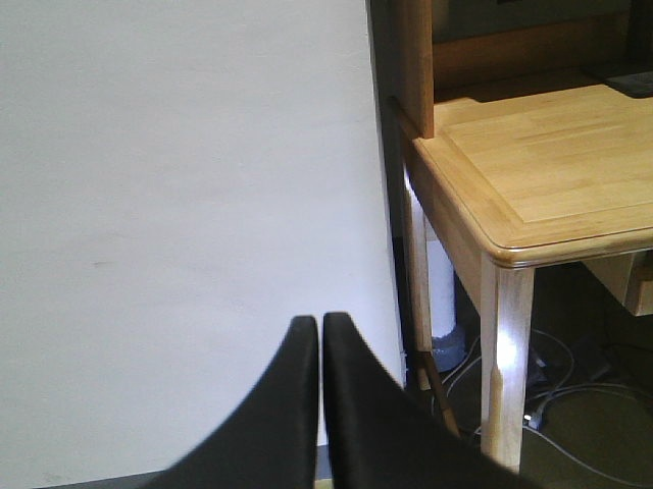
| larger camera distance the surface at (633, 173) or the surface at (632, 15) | the surface at (632, 15) |
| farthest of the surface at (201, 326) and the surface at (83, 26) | the surface at (201, 326) |
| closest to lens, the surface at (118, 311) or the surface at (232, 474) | the surface at (232, 474) |
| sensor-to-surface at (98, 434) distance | 100.4 centimeters |
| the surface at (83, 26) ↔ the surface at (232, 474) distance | 69.2 centimeters |
